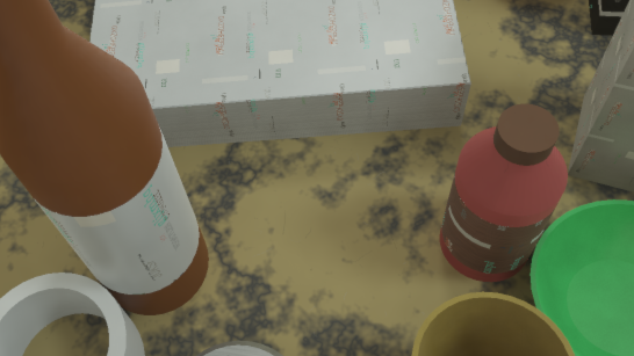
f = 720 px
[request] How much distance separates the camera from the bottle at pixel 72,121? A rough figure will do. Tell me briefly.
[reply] Estimated at 12 in.
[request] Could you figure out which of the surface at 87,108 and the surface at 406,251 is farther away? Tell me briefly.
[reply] The surface at 406,251 is more distant.
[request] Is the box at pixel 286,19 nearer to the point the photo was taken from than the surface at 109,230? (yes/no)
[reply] no
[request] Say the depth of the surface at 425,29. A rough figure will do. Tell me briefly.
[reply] About 21 in from the camera.
